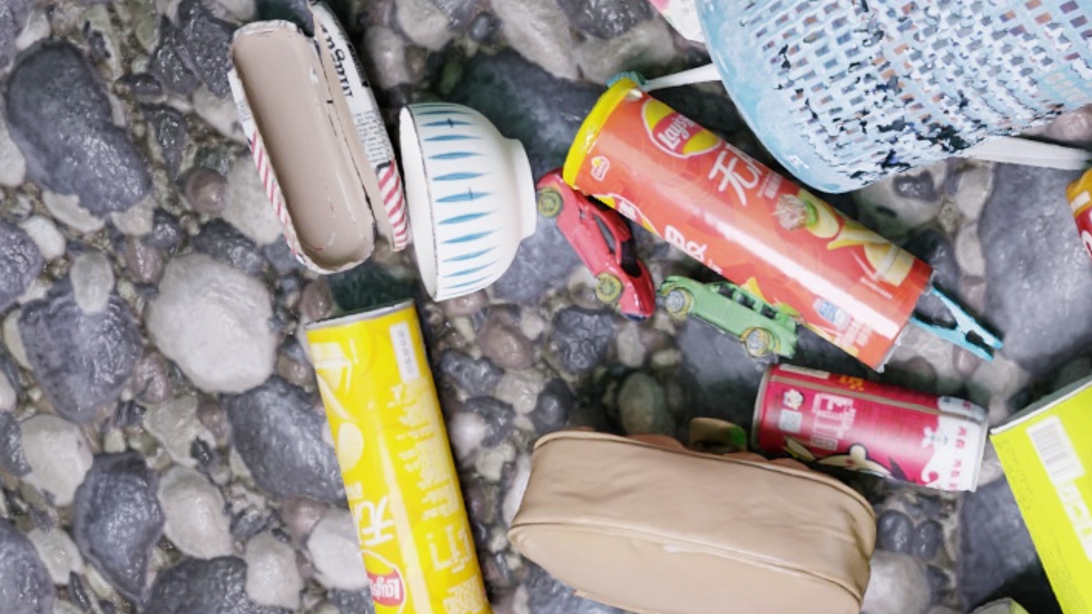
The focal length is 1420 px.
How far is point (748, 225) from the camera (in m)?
0.781
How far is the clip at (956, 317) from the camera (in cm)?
83.5
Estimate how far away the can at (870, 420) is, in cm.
83.0
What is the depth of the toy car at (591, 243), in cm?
85.2
